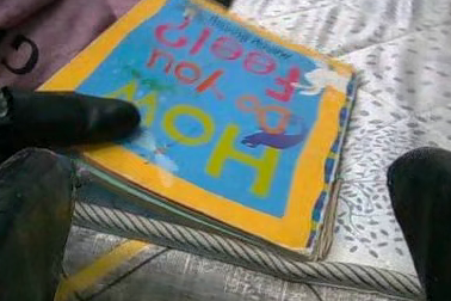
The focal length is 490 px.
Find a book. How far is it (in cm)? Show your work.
Location: (234, 151)
Endpoints: (77, 56), (336, 181)
Size in pixels = √((336 - 77)² + (181 - 56)²) = 288 px
True size ≈ 17.7 cm
Depth = focal length × true size / size in pixels = 490 × 17.7 / 288 = 30.1 cm
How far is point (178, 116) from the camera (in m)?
0.296
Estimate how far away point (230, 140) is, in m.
0.289
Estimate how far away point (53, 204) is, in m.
0.087
